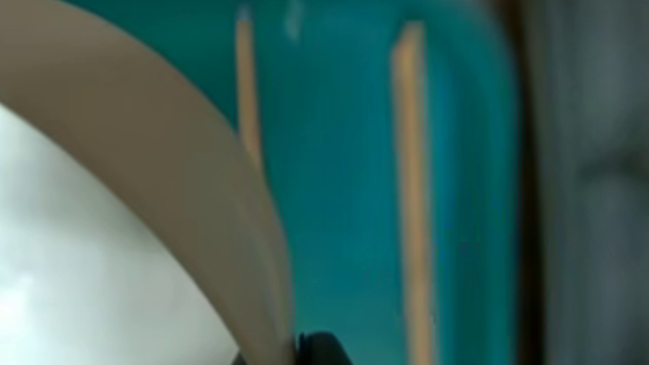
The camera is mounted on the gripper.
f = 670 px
Would you say the point at (150, 329) or the point at (426, 288) is farther from the camera?
[A] the point at (426, 288)
[B] the point at (150, 329)
Answer: A
What distance is the point at (128, 271) from the camera at?
[A] 119 millimeters
[B] 72 millimeters
[C] 27 millimeters
[D] 44 millimeters
Answer: A
Calculate the distance from the point at (491, 210) to the point at (128, 271).
[A] 179 millimeters
[B] 116 millimeters
Answer: B
Give me the direct distance from the point at (150, 329) to the point at (639, 50).
[A] 82 millimeters
[B] 154 millimeters
Answer: B
Depth estimate for the point at (491, 210), please.
[A] 392 millimeters
[B] 774 millimeters
[C] 199 millimeters
[D] 101 millimeters
Answer: C
If I'm looking through this camera, how far away is the point at (639, 50)?
[A] 112 millimeters
[B] 191 millimeters
Answer: B
does the point at (282, 165) sit further than 300 millimeters away from the lens
[A] Yes
[B] No
Answer: B
